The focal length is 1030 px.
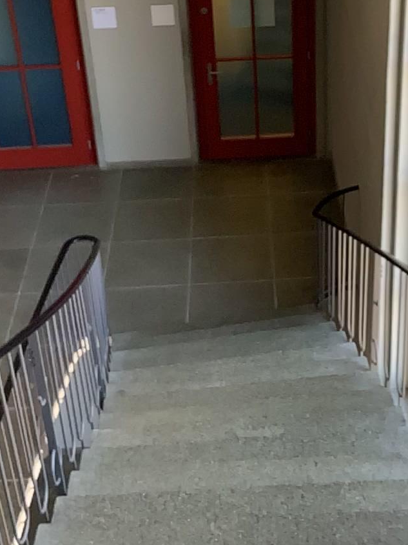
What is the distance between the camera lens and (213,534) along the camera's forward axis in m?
3.97

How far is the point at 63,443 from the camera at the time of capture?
15.8ft

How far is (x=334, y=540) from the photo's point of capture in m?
3.87

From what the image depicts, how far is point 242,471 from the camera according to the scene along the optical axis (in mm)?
4608

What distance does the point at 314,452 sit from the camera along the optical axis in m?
4.80

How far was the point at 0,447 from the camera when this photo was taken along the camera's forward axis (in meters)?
3.64
